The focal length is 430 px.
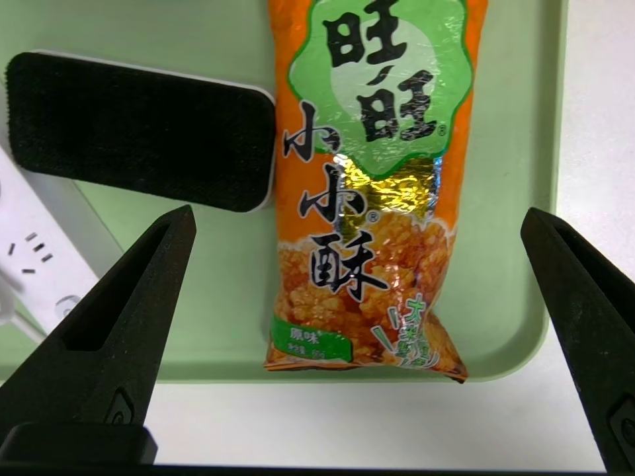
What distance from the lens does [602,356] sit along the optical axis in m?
0.081

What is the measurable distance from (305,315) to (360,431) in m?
0.115

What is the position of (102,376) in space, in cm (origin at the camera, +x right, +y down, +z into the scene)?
(-3.4, 2.2, 6.8)

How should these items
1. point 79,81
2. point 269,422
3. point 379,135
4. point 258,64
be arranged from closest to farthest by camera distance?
point 379,135
point 79,81
point 258,64
point 269,422

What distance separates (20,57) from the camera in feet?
0.619

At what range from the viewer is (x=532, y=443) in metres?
0.248

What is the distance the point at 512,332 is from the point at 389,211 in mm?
116

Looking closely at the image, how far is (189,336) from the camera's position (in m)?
0.256

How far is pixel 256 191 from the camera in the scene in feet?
0.633

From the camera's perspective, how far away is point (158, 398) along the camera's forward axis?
0.904ft

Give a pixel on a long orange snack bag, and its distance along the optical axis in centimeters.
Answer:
(369, 199), 16.8 centimeters

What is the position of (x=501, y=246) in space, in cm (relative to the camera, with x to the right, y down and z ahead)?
(9.3, 0.4, 21.7)

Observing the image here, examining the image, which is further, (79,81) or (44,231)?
(44,231)

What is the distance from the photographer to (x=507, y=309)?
0.226m

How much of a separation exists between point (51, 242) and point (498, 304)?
0.762 feet

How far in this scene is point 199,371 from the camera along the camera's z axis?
258 millimetres

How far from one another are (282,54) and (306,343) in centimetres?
12.4

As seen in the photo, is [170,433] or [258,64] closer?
[258,64]
